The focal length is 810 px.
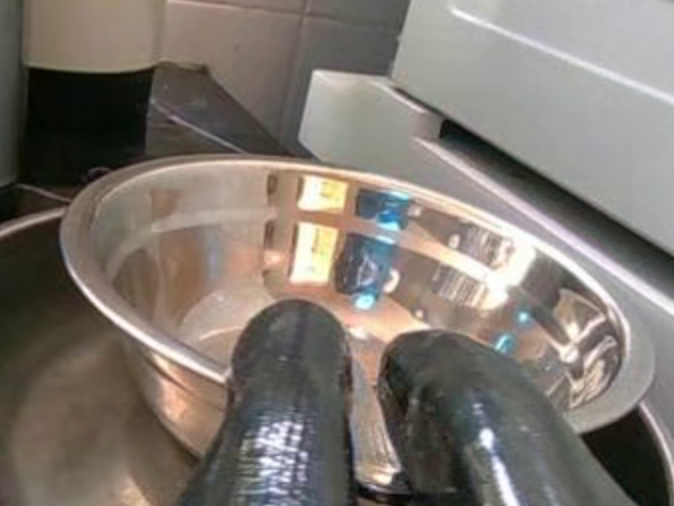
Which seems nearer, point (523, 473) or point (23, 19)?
point (523, 473)

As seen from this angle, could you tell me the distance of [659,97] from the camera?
0.31 metres

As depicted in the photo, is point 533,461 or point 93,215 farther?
point 93,215

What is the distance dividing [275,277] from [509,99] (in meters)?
0.19

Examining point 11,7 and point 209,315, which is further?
point 11,7

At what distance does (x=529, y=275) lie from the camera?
0.23 metres

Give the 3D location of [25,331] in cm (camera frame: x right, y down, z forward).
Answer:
(-8.4, 2.1, 20.5)

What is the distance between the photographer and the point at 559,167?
1.154ft

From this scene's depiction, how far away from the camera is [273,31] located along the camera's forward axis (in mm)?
630

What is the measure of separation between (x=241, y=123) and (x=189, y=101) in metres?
0.04

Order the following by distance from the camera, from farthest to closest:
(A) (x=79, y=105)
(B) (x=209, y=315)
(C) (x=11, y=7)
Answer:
(A) (x=79, y=105)
(C) (x=11, y=7)
(B) (x=209, y=315)

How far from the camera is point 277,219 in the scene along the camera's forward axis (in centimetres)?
24.1

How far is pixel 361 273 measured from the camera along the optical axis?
0.24 m

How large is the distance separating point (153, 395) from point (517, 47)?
26.1 centimetres

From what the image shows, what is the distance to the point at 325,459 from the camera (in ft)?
0.21

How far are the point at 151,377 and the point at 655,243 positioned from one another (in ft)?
0.68

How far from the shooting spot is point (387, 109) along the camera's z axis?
463mm

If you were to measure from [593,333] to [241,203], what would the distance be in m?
0.10

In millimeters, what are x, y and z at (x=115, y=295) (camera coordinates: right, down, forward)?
(-47, 9, 165)

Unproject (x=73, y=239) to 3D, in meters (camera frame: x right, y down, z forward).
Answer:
(-0.061, -0.004, 0.178)

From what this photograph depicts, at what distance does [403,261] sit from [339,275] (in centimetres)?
1.9

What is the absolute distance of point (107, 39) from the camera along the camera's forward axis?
0.40 metres

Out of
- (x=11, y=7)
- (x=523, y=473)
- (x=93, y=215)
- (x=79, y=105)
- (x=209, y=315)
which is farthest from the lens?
(x=79, y=105)
